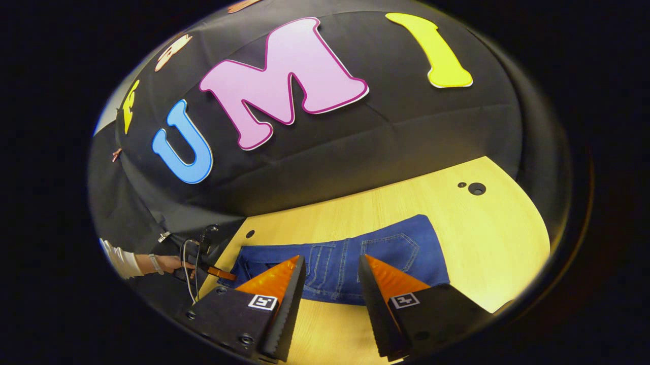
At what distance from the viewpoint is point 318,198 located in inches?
21.88

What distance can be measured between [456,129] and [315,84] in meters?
0.393

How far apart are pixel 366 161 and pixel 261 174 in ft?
1.051

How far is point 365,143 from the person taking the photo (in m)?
0.389

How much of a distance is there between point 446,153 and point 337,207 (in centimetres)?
40.6

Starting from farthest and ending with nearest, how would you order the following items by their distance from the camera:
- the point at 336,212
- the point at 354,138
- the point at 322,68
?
the point at 336,212, the point at 354,138, the point at 322,68

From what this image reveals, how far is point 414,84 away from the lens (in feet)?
0.843

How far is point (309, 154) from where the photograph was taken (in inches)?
16.72

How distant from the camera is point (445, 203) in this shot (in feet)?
1.135

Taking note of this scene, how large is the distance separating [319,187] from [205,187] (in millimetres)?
461

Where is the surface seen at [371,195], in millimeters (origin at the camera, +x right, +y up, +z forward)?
(147, -35, 506)

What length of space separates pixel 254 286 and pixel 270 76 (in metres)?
0.419

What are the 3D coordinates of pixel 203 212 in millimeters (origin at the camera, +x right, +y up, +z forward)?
(-580, -141, 598)

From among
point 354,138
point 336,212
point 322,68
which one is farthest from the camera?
point 336,212

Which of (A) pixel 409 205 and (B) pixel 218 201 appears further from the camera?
(B) pixel 218 201

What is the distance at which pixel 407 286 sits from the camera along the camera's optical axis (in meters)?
0.079

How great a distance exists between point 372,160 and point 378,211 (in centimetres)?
16.5

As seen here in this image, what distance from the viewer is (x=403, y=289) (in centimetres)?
7.6

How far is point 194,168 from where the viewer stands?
0.459 metres

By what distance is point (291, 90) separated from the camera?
0.990 ft

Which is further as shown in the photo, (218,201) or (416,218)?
(218,201)

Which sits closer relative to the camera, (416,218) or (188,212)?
(416,218)

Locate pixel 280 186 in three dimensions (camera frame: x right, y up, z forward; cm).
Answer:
(-15.0, 0.0, 52.2)
